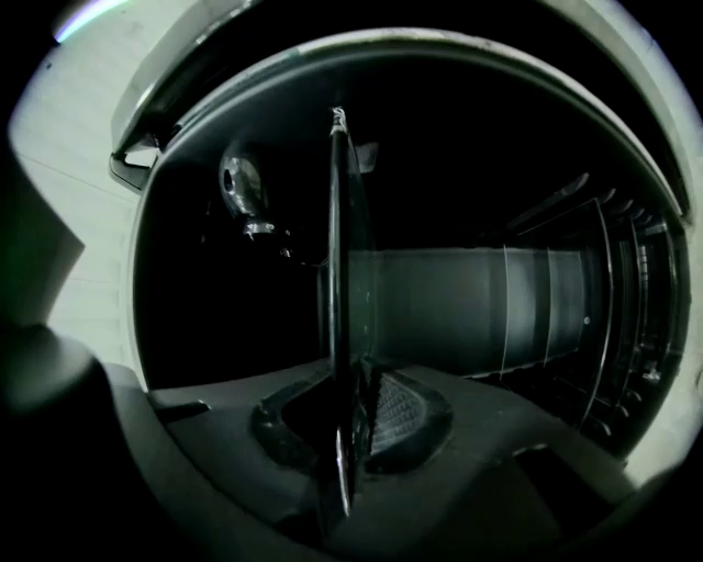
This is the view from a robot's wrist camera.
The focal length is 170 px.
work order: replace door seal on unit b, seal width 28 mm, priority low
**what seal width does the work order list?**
the work order lists a seal width of 28 mm.

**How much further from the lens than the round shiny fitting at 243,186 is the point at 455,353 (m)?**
0.185

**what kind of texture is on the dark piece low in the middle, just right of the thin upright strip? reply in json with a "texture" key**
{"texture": "a fine grid-like or bumpy pattern"}

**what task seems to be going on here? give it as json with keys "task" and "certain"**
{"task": "possibly reaching toward or looking into a dark space, but no clear action is visible", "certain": false}

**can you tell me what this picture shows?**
it's a dark, wide-angle view with a thin upright strip in the middle, a shiny rounded fitting on the left, pale greenish-grey panels on the right, and pale curved edges around the outside.

